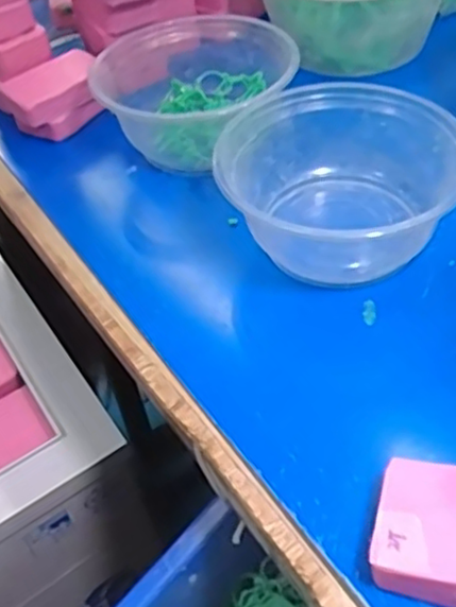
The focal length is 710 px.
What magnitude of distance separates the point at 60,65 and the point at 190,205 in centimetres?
15.5

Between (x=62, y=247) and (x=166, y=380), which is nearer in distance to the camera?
(x=166, y=380)

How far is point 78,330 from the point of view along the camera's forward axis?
1.146 metres

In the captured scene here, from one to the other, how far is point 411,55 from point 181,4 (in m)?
0.185

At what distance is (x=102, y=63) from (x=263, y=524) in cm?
32.2

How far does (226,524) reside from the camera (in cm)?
38.1

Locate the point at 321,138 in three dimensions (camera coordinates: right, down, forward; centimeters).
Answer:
(5.8, -10.2, 43.1)

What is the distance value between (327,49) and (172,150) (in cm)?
15.7

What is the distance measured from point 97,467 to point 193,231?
18.2cm

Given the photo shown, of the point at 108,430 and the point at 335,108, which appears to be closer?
the point at 335,108

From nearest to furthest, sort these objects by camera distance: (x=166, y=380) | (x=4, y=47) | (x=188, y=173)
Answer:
(x=166, y=380) → (x=188, y=173) → (x=4, y=47)

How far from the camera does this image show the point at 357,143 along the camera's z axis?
431 millimetres

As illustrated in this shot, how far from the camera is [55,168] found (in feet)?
1.657

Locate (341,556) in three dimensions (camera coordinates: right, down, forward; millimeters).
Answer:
(45, 99, 292)

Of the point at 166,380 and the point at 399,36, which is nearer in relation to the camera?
the point at 166,380

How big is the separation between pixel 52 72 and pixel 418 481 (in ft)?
1.265

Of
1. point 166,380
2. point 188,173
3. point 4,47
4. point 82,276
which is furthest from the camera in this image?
point 4,47

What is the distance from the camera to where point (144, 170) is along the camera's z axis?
0.480 m

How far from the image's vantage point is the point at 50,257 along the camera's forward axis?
43.7cm

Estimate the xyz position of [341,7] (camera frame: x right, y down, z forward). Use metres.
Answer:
(0.085, -0.221, 0.512)

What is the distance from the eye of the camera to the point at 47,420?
0.604 meters

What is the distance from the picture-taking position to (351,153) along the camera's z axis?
434 mm

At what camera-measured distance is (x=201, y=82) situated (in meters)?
0.507
